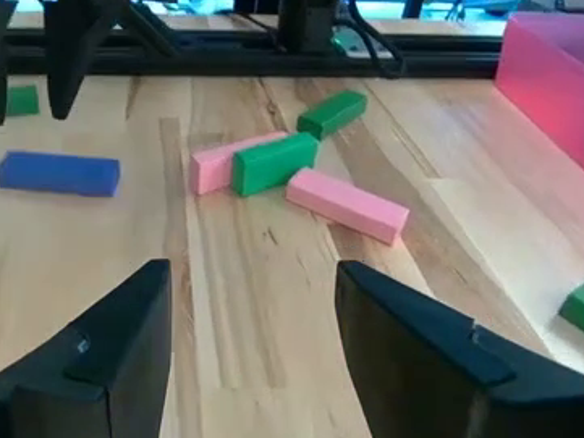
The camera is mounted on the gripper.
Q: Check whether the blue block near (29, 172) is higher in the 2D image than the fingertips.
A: yep
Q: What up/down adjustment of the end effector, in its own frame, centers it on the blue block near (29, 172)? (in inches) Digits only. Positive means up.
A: -2.0
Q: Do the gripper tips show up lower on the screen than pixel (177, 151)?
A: yep
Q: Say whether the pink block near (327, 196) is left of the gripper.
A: nope
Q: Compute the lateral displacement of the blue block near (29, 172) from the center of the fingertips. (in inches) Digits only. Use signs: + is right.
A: -5.2
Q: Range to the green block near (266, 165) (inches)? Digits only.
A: 13.5
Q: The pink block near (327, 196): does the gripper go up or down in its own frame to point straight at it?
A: down
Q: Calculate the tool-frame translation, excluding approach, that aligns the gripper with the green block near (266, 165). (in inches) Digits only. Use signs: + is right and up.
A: (0.8, -2.0)
